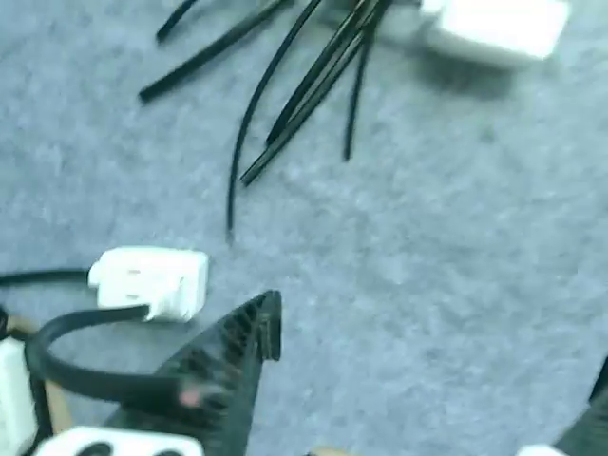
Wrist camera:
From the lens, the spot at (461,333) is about 0.22 metres away.
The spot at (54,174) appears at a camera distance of 0.22 metres.
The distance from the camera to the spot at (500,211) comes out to 0.21 metres.
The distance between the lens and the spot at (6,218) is 0.23 metres.
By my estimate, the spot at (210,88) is 0.21 metres from the camera.
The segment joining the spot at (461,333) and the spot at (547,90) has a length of 0.13 metres.
